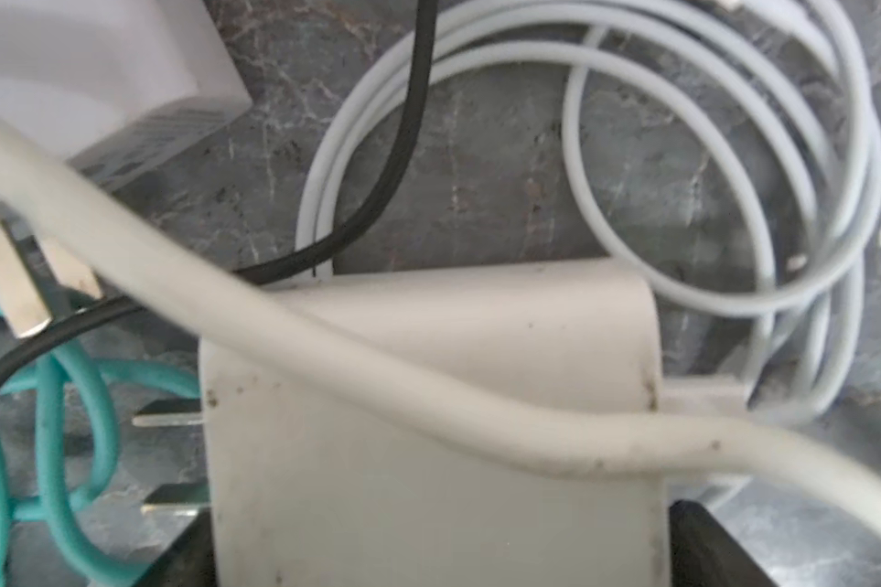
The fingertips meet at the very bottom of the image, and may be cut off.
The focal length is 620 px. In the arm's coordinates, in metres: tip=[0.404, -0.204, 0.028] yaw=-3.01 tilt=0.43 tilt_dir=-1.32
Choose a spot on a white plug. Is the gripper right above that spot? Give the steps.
White plug: at (407, 581)
Going straight down, the gripper lands at: (451, 550)
Offset right in the picture: about -0.004 m
Offset up in the picture: about 0.009 m, after correcting for the viewing angle (in raw pixels, the point is below the landing spot)
Picture right, in the arm's axes = (cos(yaw), sin(yaw)) = (cos(-3.01), sin(-3.01)) = (-0.991, -0.131)
Picture up, in the arm's axes = (-sin(yaw), cos(yaw)) = (0.131, -0.991)
Move = offset right * picture right + offset up * picture up = -0.004 * (-0.991, -0.131) + 0.009 * (0.131, -0.991) = (0.005, -0.008) m
Target = tip + move = (0.404, -0.204) + (0.005, -0.008) = (0.409, -0.212) m
Distance to move = sqrt(0.005^2 + (-0.008)^2) = 0.009 m
Lined up (within 0.02 m)? 0.009 < 0.02, so yes
